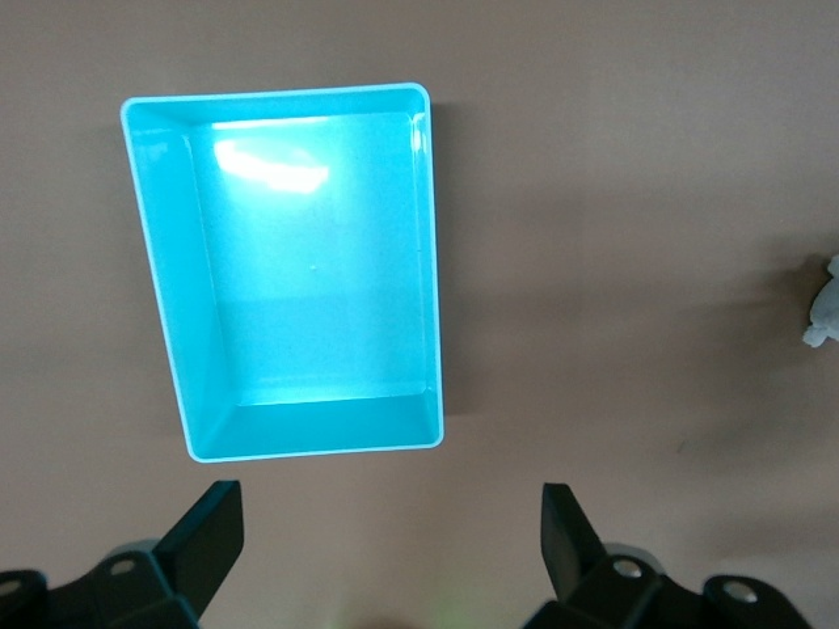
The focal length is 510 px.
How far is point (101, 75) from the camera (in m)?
0.471
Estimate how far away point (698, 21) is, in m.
0.485
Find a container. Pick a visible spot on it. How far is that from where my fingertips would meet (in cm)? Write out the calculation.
Where the fingertips would meet: pixel (391, 512), depth ≈ 16.4 cm
Container: pixel (308, 262), depth ≈ 53.1 cm
Ahead = object depth - fingertip depth = 53.1 - 16.4 = 36.7 cm
Right of the fingertips ≈ -11.0 cm
Down from the fingertips ≈ -12.2 cm
Distance = √(ahead² + right² + down²) = √(36.7² + (-11.0)² + (-12.2)²) = 40.2 cm
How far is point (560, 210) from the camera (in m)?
0.529
